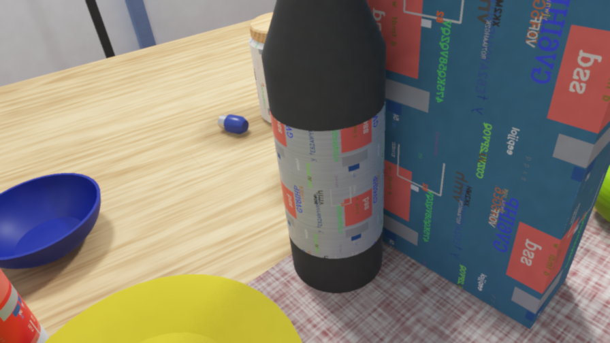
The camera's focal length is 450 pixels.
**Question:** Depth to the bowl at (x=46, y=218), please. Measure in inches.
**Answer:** 18.1

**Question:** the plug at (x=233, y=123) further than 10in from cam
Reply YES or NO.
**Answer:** YES

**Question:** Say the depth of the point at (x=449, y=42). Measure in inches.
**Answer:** 10.1

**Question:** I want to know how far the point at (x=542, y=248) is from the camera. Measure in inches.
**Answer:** 10.9

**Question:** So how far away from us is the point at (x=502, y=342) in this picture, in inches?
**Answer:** 12.2

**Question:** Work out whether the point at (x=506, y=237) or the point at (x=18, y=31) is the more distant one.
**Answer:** point at (x=18, y=31)

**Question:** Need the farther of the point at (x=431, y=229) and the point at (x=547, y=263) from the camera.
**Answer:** point at (x=431, y=229)

